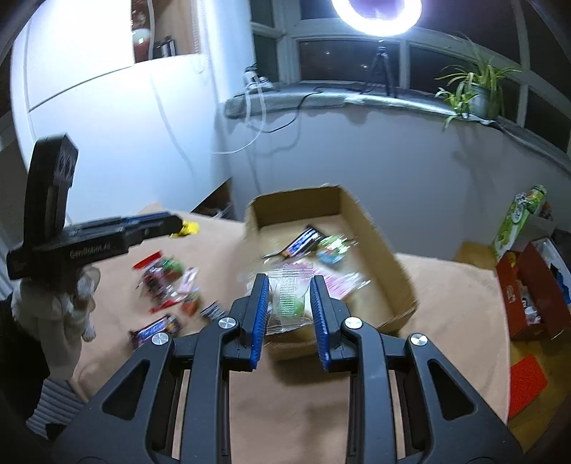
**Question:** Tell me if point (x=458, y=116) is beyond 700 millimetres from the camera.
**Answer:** No.

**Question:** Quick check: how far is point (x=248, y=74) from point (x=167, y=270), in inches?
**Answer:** 33.1 inches.

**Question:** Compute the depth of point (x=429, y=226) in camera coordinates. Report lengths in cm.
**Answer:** 66.0 centimetres.

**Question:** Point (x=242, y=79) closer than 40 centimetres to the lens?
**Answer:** No.

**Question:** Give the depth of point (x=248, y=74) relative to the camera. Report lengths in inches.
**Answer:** 29.8 inches.

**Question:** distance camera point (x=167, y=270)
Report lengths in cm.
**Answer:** 29.8 centimetres.

